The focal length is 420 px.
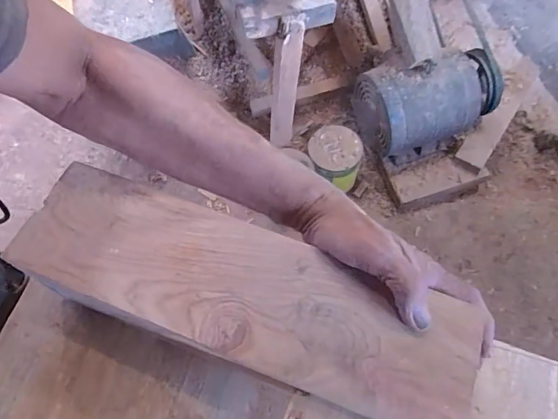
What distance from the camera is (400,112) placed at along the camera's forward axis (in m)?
1.15

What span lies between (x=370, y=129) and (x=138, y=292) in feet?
3.79

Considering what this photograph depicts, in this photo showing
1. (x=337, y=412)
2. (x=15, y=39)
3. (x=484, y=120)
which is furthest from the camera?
(x=484, y=120)

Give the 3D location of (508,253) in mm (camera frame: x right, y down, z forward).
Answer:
(690, 131, 1255)

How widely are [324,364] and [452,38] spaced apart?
1439 mm

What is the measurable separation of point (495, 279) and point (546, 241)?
0.733 ft

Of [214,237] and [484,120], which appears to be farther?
[484,120]

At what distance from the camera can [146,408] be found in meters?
0.37

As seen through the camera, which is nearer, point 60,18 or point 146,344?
point 60,18

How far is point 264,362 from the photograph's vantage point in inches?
11.38

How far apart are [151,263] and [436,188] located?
1120 mm

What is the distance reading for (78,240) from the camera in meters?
0.34

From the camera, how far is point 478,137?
1.27m

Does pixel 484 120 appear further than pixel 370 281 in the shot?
Yes

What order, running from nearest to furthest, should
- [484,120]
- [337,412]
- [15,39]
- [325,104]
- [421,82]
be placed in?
[15,39], [337,412], [421,82], [484,120], [325,104]

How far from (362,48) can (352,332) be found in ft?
4.20

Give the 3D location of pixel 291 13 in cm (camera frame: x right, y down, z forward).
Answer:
(2.5, -39.8, 85.1)

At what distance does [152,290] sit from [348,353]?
151 mm

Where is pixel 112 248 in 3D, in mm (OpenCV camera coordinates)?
(-132, 31, 332)

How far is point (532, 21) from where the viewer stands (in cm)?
166.5

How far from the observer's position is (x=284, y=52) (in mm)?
898

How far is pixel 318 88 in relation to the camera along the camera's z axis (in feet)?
4.60

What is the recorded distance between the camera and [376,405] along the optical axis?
275 millimetres
